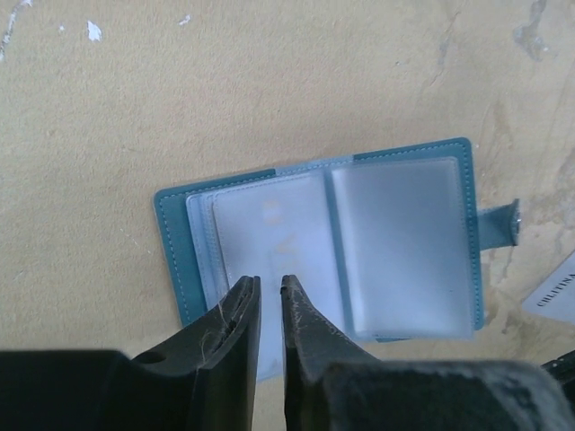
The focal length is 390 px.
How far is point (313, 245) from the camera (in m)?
0.194
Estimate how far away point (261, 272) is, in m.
0.187
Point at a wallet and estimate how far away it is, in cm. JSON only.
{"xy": [362, 222], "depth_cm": 19.7}
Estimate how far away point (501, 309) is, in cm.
27.8
